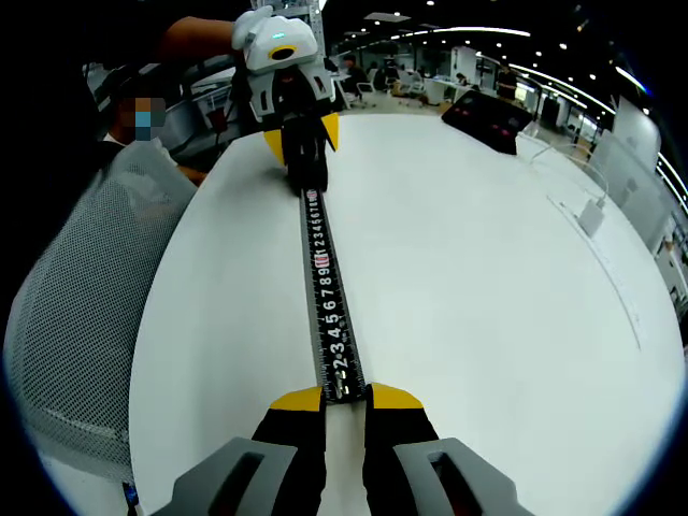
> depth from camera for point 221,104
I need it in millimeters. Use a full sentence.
Point 221,104 has a depth from the camera of 840 mm.
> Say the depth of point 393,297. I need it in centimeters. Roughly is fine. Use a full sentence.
Point 393,297 lies at roughly 16 cm from the camera.
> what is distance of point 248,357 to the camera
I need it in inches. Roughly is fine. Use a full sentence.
The distance between the lens and point 248,357 is 6 in.
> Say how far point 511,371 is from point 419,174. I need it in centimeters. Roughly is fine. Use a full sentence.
The distance from point 511,371 to point 419,174 is 25 cm.
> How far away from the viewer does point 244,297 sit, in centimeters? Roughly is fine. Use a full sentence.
Measured from the camera, point 244,297 is 17 cm away.
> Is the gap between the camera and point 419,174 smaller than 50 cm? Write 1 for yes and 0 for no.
1
